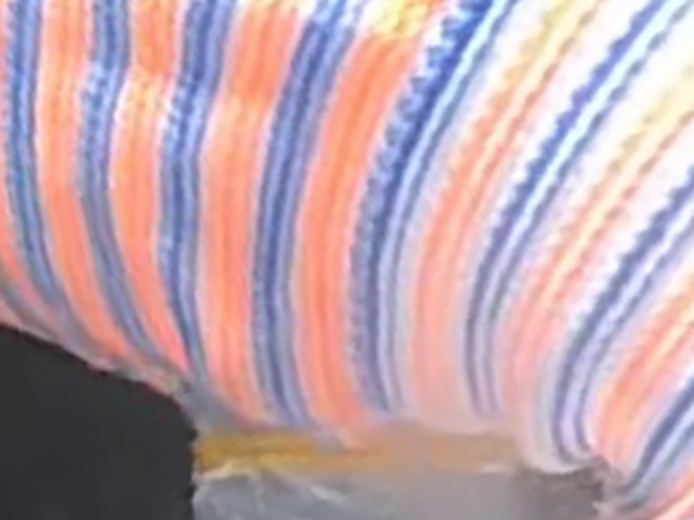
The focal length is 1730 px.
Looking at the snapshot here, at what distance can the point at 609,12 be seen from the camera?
0.111 meters

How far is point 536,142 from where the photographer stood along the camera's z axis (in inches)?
4.58

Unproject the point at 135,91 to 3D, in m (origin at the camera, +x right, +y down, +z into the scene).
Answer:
(-0.015, -0.012, 0.126)

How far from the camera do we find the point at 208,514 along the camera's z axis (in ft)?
0.528

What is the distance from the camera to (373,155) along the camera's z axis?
0.405 feet

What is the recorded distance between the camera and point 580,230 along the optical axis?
11.7 centimetres

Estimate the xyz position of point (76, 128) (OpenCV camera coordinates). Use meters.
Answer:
(-0.020, -0.010, 0.131)

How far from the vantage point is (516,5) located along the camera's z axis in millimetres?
113

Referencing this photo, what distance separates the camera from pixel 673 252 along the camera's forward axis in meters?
0.114

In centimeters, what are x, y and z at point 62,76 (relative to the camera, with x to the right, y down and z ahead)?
(-2.1, -1.4, 12.9)

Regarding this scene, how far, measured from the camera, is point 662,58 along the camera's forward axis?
11.0 cm

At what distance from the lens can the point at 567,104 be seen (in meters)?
0.114

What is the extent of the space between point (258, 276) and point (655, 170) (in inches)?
1.34
